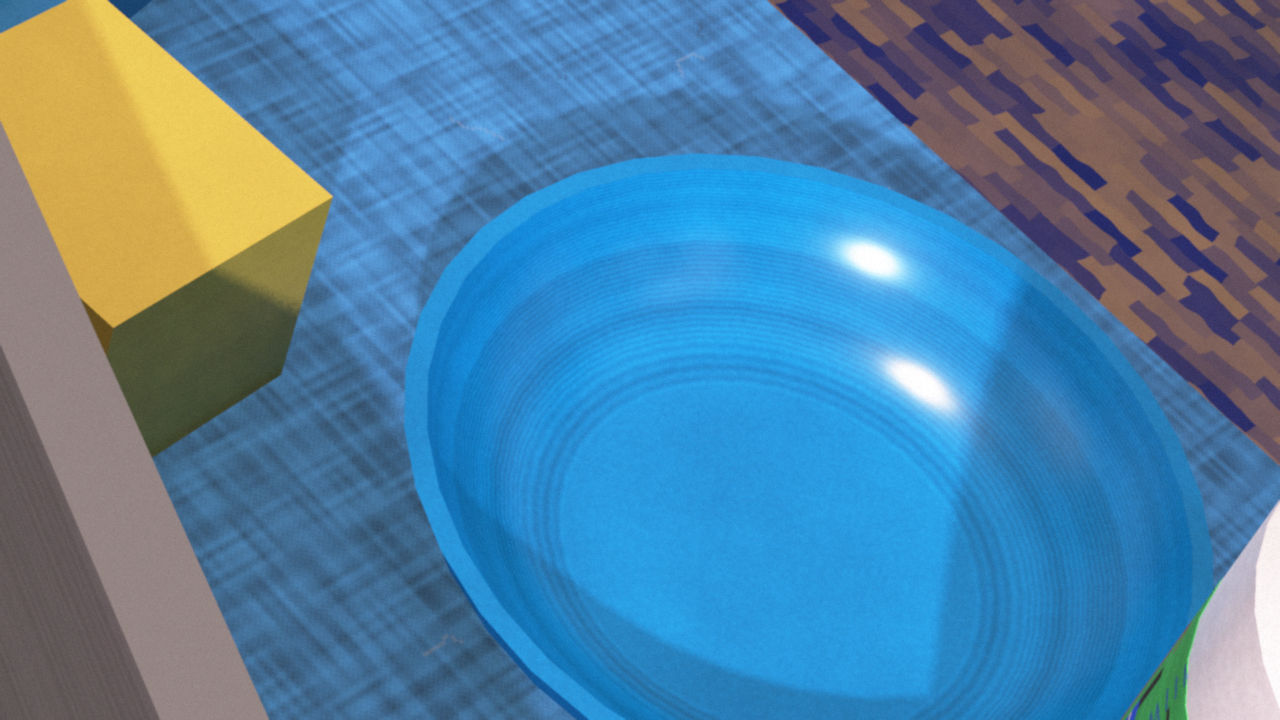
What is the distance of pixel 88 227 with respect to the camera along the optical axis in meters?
0.360

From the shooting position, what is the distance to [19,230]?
1.003ft

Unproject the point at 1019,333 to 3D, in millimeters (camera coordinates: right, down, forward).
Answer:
(55, -4, 422)

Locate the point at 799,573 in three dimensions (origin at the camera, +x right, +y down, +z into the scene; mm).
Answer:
(22, 29, 399)

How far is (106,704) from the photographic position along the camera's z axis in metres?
0.285

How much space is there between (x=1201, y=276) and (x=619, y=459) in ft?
5.053

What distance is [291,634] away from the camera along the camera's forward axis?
1.227 feet

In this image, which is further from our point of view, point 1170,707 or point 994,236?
point 994,236

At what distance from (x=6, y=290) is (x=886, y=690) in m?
0.143

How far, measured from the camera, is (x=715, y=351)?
0.420 metres

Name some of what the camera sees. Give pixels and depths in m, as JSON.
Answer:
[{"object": "bowl", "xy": [793, 458], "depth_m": 0.413}]

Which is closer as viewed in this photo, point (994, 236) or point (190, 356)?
point (190, 356)

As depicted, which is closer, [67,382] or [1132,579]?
[67,382]

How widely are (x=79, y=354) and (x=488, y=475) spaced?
0.099 meters

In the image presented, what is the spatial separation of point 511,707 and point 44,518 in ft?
0.325

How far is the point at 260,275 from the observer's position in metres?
0.374

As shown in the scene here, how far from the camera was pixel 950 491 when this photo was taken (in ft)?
1.366

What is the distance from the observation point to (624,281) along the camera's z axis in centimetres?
41.5
